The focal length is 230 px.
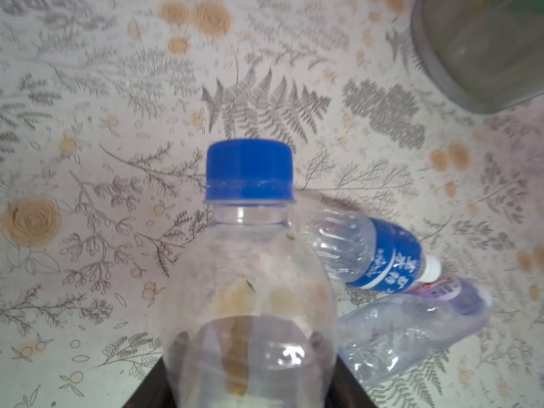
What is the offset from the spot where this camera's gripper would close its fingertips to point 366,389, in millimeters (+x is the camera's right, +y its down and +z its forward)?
(100, 116, 132)

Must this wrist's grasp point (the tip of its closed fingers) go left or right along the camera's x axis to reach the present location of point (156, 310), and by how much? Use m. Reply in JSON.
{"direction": "left", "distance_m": 0.090}

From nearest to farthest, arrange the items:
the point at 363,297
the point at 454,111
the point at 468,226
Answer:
the point at 363,297 → the point at 468,226 → the point at 454,111

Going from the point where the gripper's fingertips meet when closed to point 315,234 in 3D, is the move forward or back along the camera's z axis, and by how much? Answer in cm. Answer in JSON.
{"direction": "forward", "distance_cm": 10.8}

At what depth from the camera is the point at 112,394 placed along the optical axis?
16.2 centimetres

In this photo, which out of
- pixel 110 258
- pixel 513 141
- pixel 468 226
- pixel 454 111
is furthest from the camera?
pixel 513 141

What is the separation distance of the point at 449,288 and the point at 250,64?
0.967 feet

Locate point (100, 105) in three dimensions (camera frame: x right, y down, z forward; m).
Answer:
(-0.161, -0.086, 0.203)

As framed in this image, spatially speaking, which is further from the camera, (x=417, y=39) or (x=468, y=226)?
(x=417, y=39)

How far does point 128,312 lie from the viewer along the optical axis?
0.578ft

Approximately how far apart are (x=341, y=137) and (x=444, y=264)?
0.186 meters

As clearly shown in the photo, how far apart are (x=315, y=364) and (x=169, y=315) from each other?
0.047 meters

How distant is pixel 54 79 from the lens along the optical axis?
0.641 ft

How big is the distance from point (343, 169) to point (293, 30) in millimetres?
175

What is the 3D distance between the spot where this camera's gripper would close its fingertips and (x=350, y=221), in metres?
0.139

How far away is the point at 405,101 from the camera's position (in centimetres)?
32.5

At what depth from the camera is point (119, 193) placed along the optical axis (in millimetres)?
193

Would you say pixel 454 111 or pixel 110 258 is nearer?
pixel 110 258

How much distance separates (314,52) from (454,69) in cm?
19.3

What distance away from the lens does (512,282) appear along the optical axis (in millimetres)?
316

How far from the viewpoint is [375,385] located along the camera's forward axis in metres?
0.230

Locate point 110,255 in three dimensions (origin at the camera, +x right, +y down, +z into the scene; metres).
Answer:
(-0.137, 0.041, 0.181)

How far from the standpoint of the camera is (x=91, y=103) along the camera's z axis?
201 millimetres

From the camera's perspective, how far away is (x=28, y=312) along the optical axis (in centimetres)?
15.6

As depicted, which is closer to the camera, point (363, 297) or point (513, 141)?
point (363, 297)

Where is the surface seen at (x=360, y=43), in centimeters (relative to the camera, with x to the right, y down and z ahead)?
(11.5, -20.0, 32.3)

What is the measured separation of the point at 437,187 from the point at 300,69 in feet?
0.726
